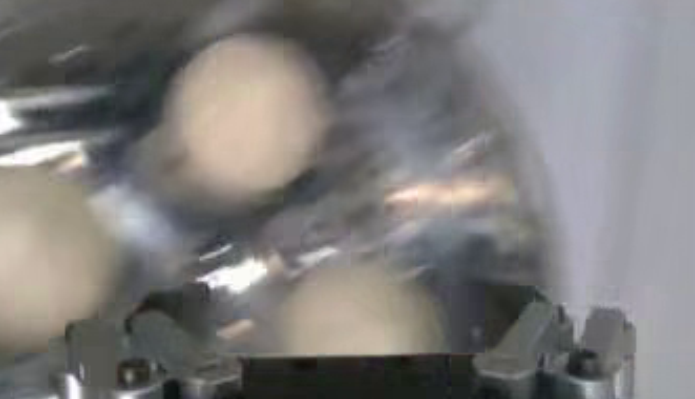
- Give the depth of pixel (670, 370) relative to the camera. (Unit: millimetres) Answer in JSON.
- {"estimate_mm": 545}
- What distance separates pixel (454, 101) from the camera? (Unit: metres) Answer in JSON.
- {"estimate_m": 0.344}
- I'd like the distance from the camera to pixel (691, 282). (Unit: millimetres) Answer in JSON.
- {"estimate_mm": 566}
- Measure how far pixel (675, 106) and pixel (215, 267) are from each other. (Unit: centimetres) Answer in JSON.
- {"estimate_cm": 53.9}
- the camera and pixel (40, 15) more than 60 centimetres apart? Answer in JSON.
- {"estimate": false}
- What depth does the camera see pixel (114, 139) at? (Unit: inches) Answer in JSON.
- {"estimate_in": 12.9}
